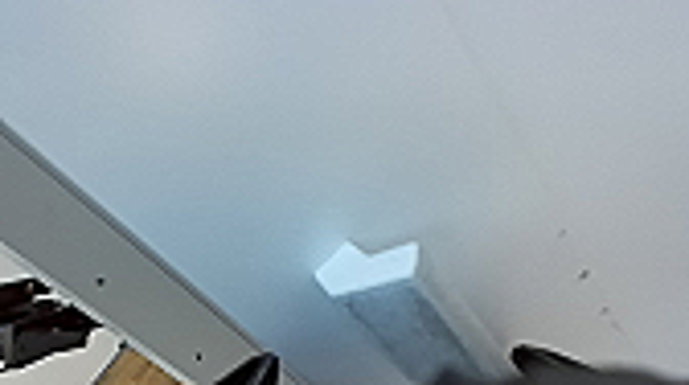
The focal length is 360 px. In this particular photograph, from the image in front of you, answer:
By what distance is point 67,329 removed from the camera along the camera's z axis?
44.3 cm

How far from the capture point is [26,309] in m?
0.440

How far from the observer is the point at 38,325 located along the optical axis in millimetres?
433

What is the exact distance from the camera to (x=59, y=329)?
0.439 m
